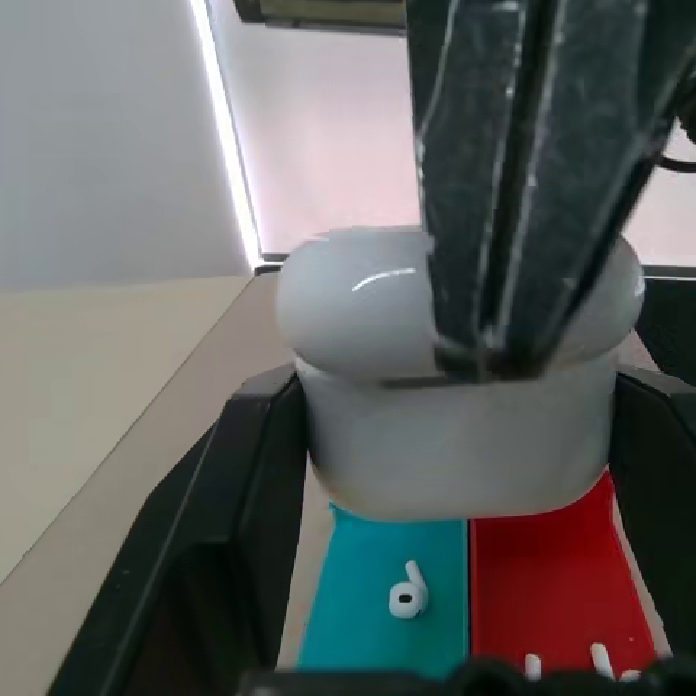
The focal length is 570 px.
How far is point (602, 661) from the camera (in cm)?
21.1
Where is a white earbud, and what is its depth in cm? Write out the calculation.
Location: (406, 595)
Endpoints: (408, 561), (408, 618)
Apparent size = 618 - 561 = 57 px
Physical size: about 2.5 cm
Distance = focal length * physical size / apparent size = 570 * 2.5 / 57 = 25.0 cm
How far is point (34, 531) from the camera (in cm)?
33.4
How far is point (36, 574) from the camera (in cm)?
30.2
